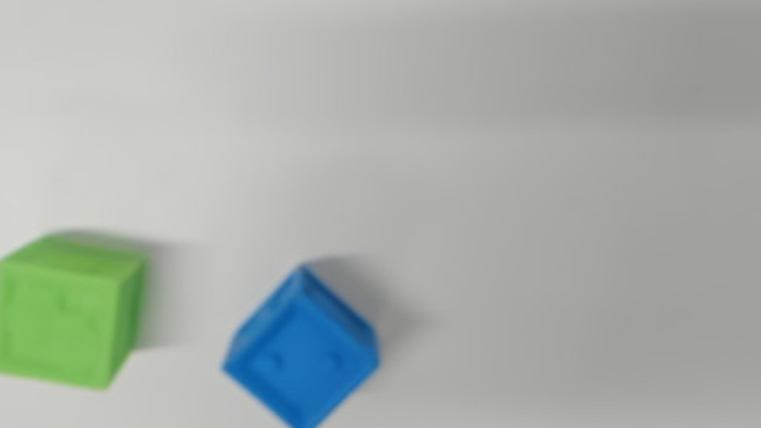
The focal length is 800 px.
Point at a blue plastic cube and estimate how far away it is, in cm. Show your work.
Location: (301, 350)
Endpoints: (258, 399), (347, 306)
Span in pixels = sqrt((347 - 258)^2 + (399 - 306)^2) = 129 px
Actual span ≈ 6.4 cm
Depth = focal length * actual span / span in pixels = 800 * 6.4 / 129 = 39.7 cm
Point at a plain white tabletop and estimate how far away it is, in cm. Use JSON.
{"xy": [518, 126], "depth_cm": 39.4}
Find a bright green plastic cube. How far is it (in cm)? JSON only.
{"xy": [64, 314], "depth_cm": 36.7}
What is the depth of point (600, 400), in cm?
42.9
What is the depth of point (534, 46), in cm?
38.4
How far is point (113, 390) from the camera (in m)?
0.43
